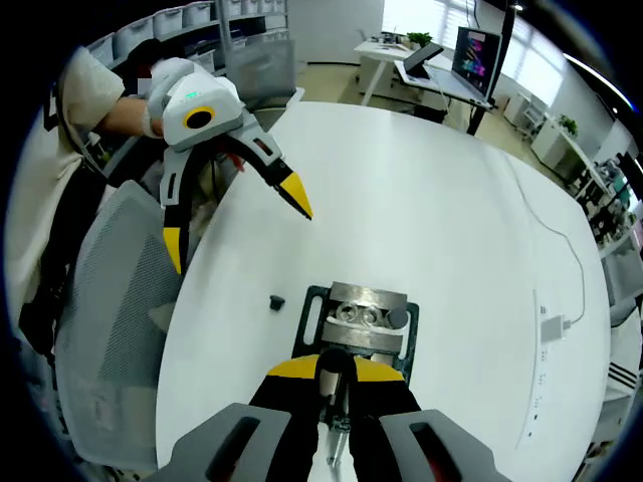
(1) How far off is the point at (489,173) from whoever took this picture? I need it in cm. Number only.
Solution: 37.3
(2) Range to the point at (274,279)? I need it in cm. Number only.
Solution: 25.6
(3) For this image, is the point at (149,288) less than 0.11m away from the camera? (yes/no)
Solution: No
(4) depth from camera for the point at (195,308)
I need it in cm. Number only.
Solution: 23.5
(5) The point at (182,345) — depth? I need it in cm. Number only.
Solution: 21.2
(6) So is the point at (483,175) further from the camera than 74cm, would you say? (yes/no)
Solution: No
